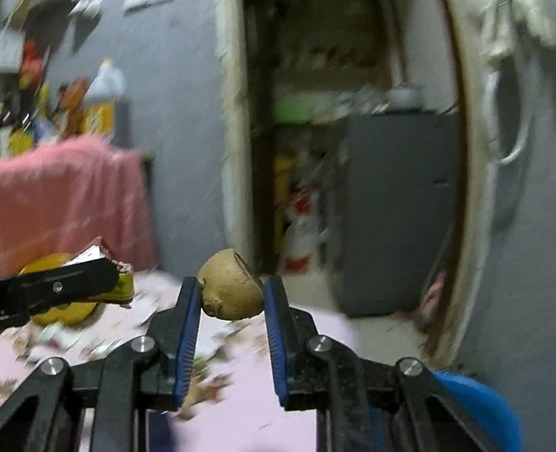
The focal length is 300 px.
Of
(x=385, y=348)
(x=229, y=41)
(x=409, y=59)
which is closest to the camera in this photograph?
(x=229, y=41)

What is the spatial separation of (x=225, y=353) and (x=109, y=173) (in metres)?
0.445

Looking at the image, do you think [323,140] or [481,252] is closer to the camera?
[481,252]

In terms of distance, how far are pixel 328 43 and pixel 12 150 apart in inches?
76.46

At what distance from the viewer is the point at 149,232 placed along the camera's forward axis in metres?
0.725

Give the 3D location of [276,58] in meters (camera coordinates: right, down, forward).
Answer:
(0.027, -1.127, 1.813)

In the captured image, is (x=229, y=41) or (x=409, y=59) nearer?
(x=229, y=41)

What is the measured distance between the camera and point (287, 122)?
1.813 metres

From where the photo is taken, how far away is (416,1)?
1.159m

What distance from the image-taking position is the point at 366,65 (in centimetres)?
178.3

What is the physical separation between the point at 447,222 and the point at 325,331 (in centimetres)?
99.2

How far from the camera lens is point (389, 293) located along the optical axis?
1.219 meters

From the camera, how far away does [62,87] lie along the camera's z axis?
2.223ft

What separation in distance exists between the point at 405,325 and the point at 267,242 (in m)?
0.884

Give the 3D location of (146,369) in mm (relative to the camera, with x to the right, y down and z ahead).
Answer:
(-34, 39, 69)

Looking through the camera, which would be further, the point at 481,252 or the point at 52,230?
the point at 481,252

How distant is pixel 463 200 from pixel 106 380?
38.63 inches

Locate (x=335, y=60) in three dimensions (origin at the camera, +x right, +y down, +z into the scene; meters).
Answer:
(0.427, -1.106, 1.812)

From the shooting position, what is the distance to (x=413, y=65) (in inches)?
57.42

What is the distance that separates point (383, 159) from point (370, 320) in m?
0.689

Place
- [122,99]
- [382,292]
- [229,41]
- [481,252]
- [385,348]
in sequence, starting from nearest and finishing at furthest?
1. [122,99]
2. [229,41]
3. [481,252]
4. [385,348]
5. [382,292]

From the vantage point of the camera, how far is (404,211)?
1122 millimetres

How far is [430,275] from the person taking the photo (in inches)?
45.43
